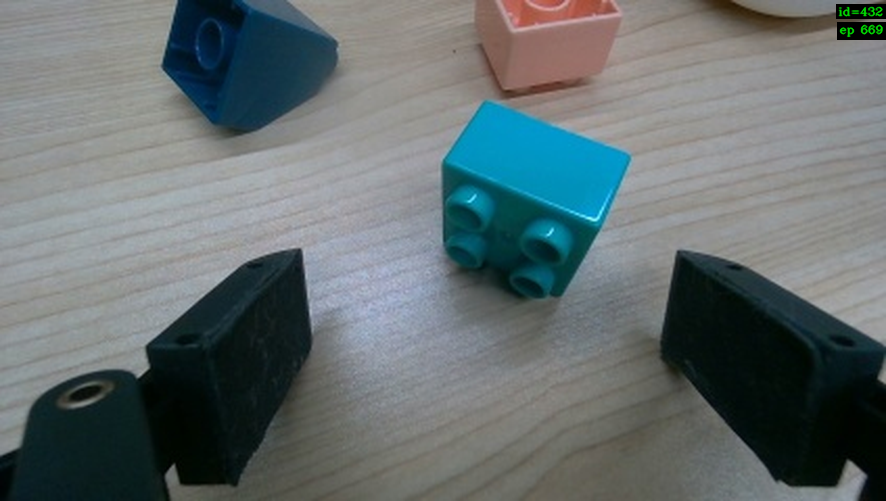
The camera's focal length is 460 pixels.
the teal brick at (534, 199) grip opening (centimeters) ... 3.1
